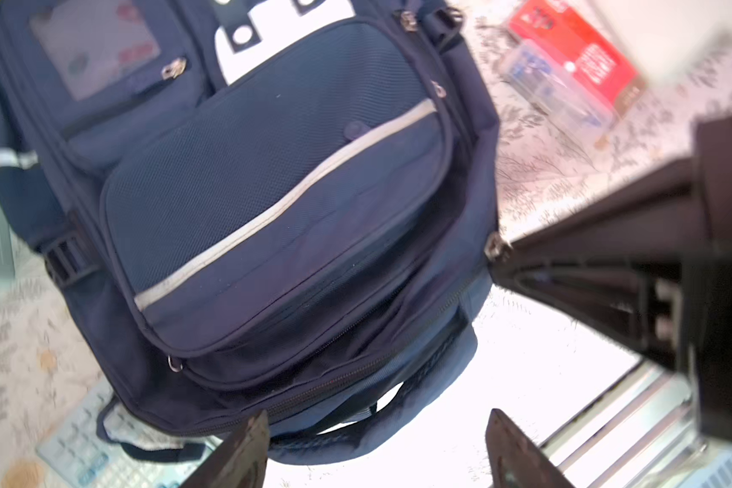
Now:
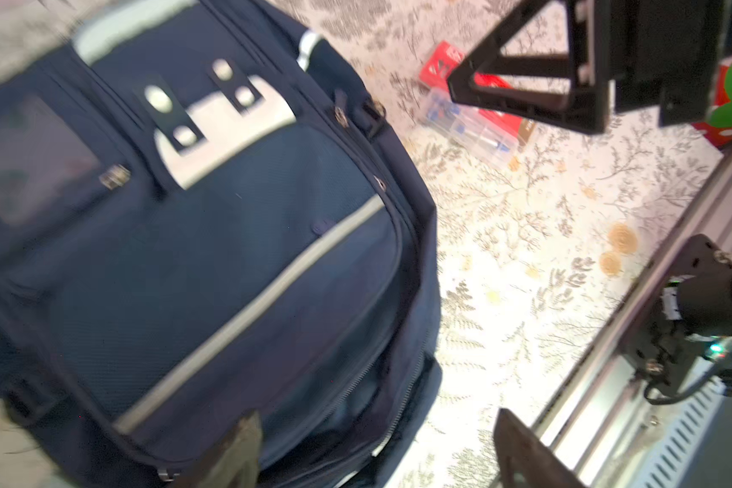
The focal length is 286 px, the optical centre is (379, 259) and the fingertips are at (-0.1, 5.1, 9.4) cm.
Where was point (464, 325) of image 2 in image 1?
[513, 307]
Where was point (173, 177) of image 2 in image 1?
[223, 75]
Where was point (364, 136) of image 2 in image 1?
[433, 46]
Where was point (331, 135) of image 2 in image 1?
[389, 33]
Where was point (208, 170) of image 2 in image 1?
[257, 69]
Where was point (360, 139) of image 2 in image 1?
[425, 45]
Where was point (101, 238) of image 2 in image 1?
[154, 129]
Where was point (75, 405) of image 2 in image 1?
[104, 275]
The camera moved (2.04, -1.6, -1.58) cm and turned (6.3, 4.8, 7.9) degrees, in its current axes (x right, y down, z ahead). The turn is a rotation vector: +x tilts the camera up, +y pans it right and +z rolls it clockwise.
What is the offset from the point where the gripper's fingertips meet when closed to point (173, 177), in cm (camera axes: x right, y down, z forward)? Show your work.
In image 1: (223, 75)
Lens distortion: small, but non-square pixels can throw off triangulation
Depth by eye ≈ 21.3 cm
Right of the camera ≈ -15.4 cm
Down from the camera ≈ -5.8 cm
From the fingertips = (right, down, depth) − fingertips = (-15.4, -5.8, 21.3) − (-0.1, 5.1, 9.4) = (-15.3, -10.9, 11.9) cm
Between the fingers? no
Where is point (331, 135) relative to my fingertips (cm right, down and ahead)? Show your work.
In image 1: (389, 33)
Lens distortion: small, but non-square pixels can throw off triangulation
Depth by eye ≈ 22.2 cm
Right of the camera ≈ -3.8 cm
Down from the camera ≈ -9.1 cm
From the fingertips = (right, down, depth) − fingertips = (-3.8, -9.1, 22.2) − (-0.1, 5.1, 9.4) = (-3.7, -14.2, 12.8) cm
Between the fingers? no
